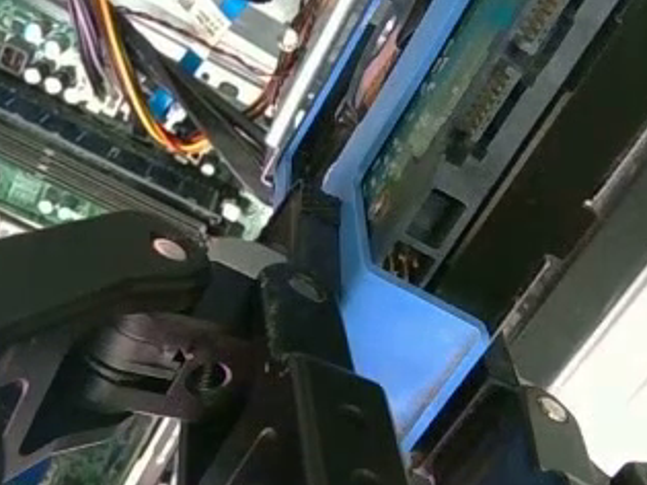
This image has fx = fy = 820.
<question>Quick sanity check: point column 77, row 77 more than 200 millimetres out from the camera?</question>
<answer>yes</answer>
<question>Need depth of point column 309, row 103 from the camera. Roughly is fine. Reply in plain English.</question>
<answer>The depth is 230 millimetres.</answer>
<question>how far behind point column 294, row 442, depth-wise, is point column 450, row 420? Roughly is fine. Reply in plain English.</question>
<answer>Just about 55 millimetres.</answer>
